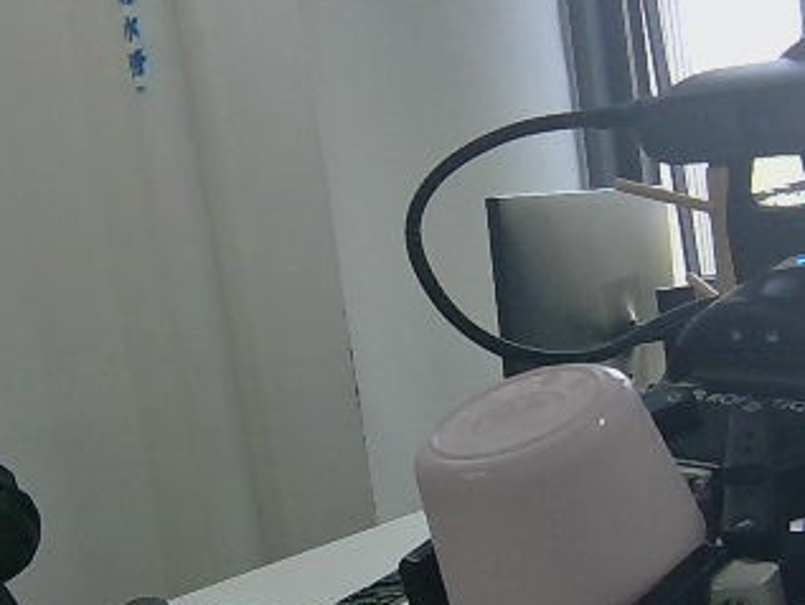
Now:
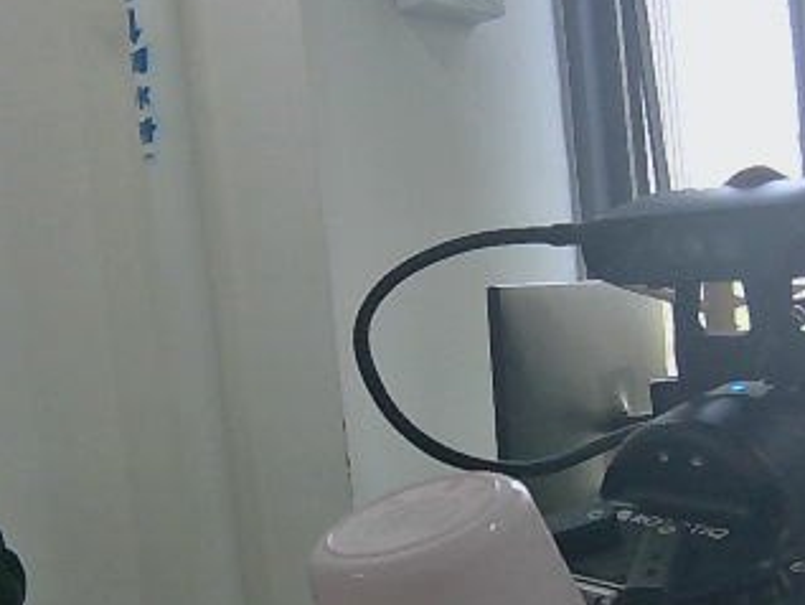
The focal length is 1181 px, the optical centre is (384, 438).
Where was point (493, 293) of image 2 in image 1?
[493, 205]
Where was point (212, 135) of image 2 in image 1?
[203, 64]
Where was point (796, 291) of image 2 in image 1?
moved
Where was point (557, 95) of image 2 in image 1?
[554, 6]
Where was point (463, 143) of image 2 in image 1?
[459, 60]
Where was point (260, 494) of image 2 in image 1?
[270, 426]
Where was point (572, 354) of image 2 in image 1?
[576, 264]
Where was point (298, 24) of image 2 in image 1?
out of view
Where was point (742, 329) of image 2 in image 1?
moved
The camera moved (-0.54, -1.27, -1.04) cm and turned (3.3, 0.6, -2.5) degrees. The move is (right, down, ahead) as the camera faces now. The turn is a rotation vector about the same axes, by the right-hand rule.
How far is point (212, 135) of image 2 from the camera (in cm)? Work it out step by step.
In image 1: (203, 64)
Lens distortion: small
Without the rotation = (203, 64) rotated by (-3.3, -0.6, 2.5) degrees = (208, 129)
Shift in y = 129 - 135 = -6 px, too small to triangulate
Estimated depth ~ 274.1 cm
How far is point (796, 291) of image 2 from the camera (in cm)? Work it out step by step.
In image 1: it moved, so can't triangulate
Estimated depth ~ 34.2 cm
